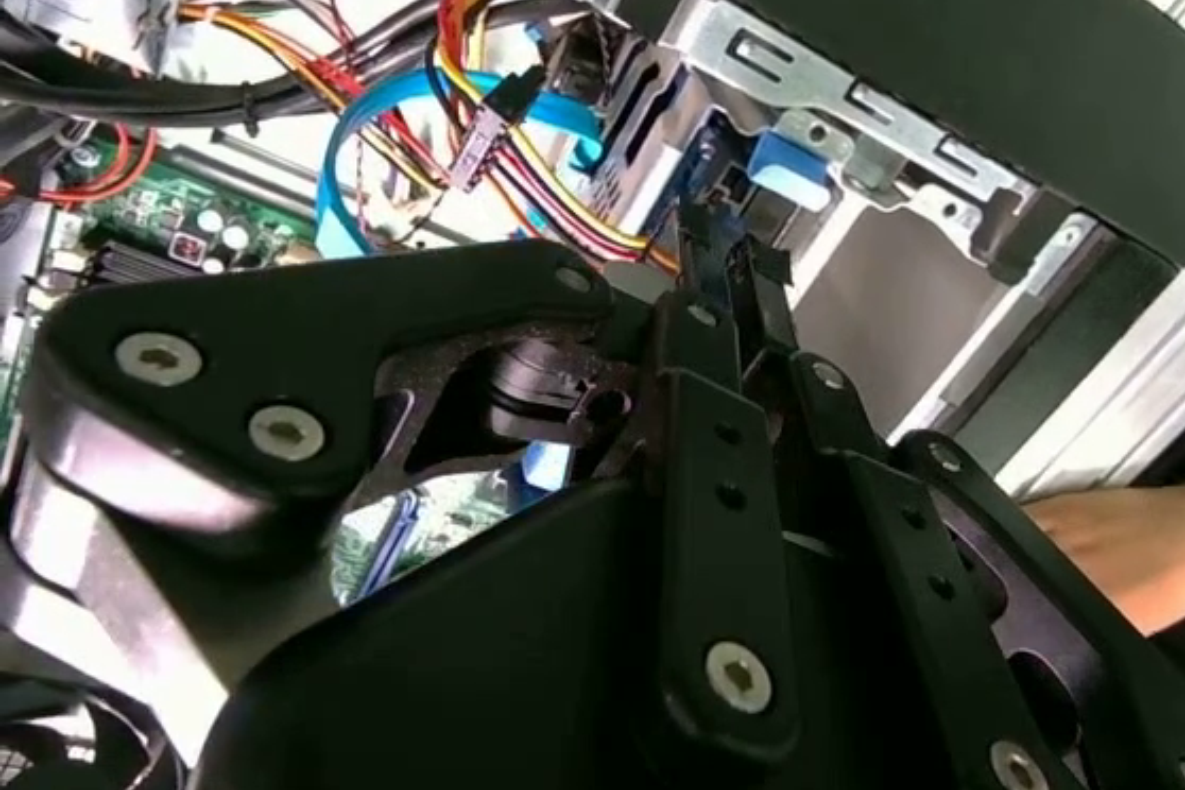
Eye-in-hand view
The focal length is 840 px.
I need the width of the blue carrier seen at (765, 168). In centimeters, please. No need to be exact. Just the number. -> 1
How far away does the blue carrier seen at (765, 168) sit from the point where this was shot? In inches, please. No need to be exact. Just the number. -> 7
